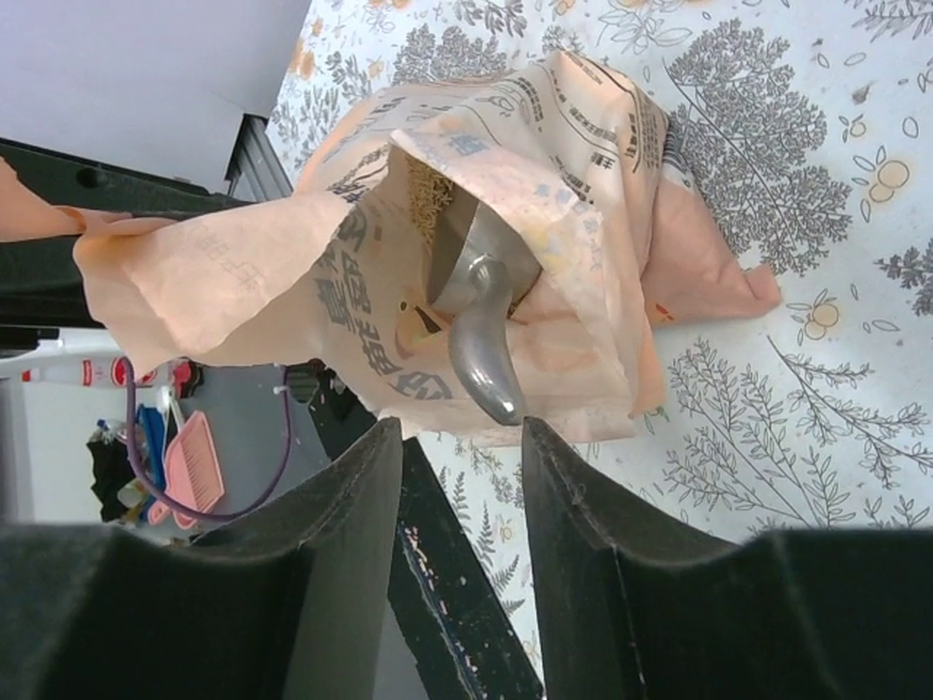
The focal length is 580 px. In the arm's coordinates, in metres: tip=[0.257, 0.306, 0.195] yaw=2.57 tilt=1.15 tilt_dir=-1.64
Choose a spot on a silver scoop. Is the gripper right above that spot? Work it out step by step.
Silver scoop: at (484, 269)
Spot straight below the gripper: (745, 411)
Gap right in the image ~ -0.056 m
Gap up in the image ~ 0.060 m
Image right, in the arm's axes = (cos(yaw), sin(yaw)) = (cos(2.57), sin(2.57)) = (-0.841, 0.541)
Image up, in the arm's axes = (-sin(yaw), cos(yaw)) = (-0.541, -0.841)
Move = gap right * image right + gap up * image up = -0.056 * (-0.841, 0.541) + 0.060 * (-0.541, -0.841) = (0.015, -0.081) m
New position = tip + move = (0.257, 0.306) + (0.015, -0.081) = (0.272, 0.225) m
Length of the move = sqrt(0.015**2 + (-0.081)**2) = 0.082 m
Lined up (within 0.02 m)? 0.082 >= 0.02, so no
